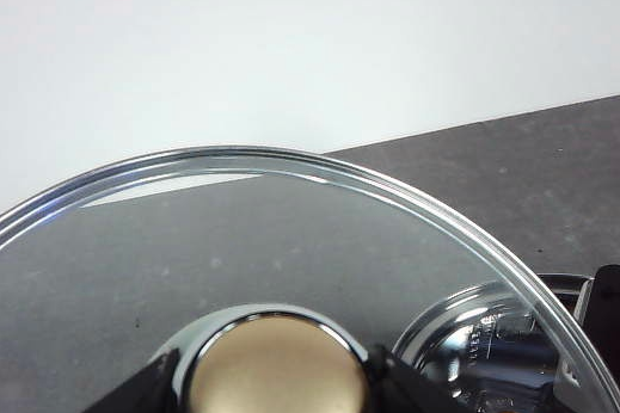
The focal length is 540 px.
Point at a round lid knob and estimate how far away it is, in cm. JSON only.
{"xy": [278, 398], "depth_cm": 10.9}
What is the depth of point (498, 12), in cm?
70.4
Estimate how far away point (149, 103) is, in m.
0.731
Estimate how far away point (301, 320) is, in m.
0.117
